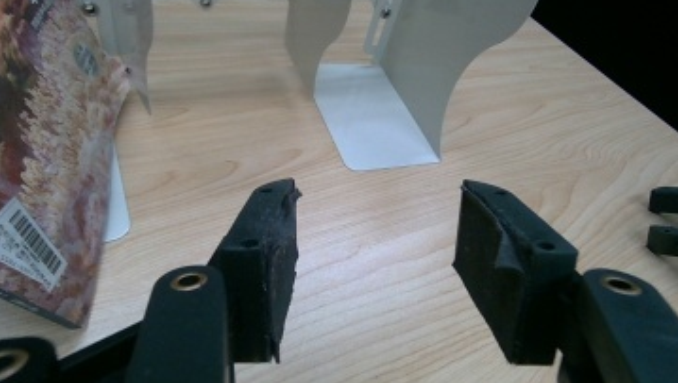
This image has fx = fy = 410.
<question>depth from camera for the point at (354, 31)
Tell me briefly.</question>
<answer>I'd say 444 mm.</answer>
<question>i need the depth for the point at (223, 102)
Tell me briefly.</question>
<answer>That's 324 mm.</answer>
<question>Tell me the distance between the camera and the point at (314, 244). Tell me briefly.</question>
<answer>260 mm or so.</answer>
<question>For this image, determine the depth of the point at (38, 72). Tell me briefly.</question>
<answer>About 208 mm from the camera.</answer>
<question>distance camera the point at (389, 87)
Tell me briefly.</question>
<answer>The point at (389, 87) sits about 390 mm away.</answer>
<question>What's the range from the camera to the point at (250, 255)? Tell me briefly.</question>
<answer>72 mm from the camera.</answer>
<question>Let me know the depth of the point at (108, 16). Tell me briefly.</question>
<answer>270 mm from the camera.</answer>
